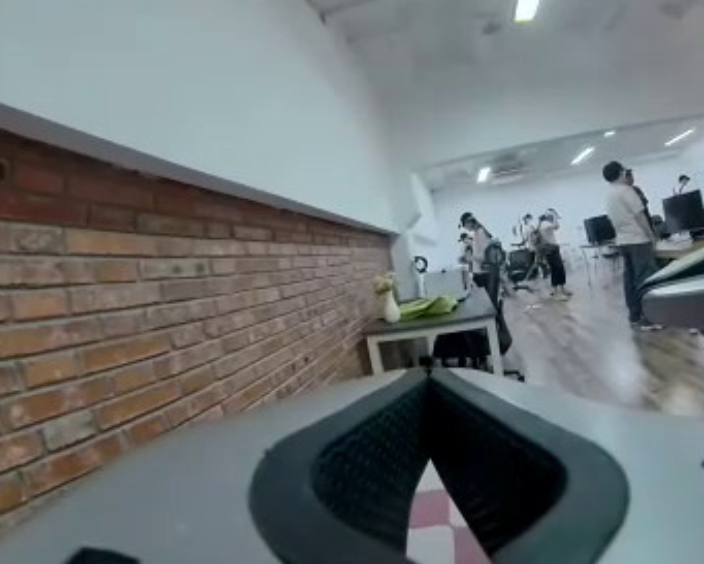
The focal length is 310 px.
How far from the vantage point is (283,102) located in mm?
1159

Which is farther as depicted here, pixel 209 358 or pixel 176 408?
pixel 209 358

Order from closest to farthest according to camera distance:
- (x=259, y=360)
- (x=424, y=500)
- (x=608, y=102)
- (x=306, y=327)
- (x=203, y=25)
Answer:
(x=424, y=500) < (x=203, y=25) < (x=259, y=360) < (x=306, y=327) < (x=608, y=102)

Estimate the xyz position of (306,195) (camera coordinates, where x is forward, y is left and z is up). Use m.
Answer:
(1.290, 0.199, 0.357)

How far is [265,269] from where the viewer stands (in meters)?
1.201

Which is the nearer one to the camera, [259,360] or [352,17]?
[259,360]

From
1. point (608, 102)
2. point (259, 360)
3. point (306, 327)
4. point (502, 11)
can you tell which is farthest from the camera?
point (608, 102)

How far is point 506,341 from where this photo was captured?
6.739ft

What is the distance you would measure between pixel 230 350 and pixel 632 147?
21.945 feet

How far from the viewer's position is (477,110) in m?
2.816

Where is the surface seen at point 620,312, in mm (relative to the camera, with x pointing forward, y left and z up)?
(2793, -3028, -507)

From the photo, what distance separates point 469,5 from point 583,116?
174.9cm

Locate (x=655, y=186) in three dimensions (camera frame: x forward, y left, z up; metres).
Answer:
(3.865, -5.599, 1.563)

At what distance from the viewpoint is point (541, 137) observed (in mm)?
2616

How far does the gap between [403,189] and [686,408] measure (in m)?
2.992

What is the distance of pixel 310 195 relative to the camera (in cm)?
132.1

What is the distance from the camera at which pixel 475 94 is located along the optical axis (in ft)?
9.167

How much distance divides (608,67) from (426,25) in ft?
7.367

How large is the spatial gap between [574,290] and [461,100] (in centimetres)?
391.0

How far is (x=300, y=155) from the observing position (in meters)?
1.271

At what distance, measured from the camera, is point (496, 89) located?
106.52 inches

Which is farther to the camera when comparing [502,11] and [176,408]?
[502,11]

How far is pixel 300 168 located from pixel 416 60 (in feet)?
8.231
